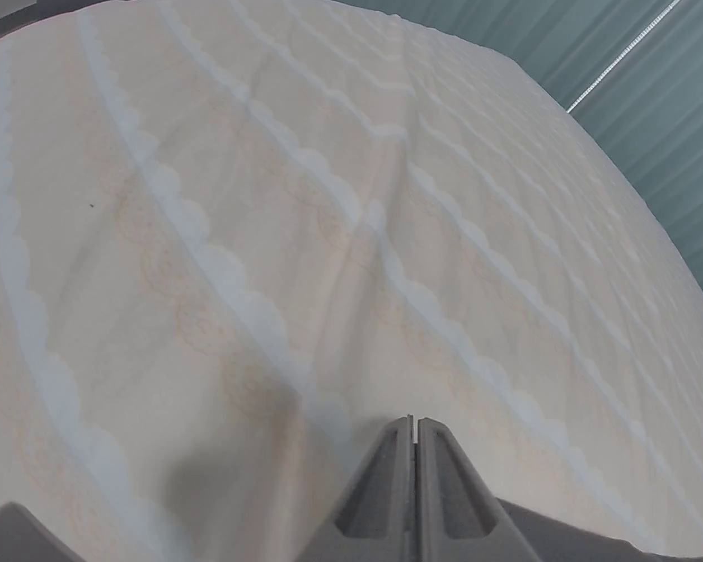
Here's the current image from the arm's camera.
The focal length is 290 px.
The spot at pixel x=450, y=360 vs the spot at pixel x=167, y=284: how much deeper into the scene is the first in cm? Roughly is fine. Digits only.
3
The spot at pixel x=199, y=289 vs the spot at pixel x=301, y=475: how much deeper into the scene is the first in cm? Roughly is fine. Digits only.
2
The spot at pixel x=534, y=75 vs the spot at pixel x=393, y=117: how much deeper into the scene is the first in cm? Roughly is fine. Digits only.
80
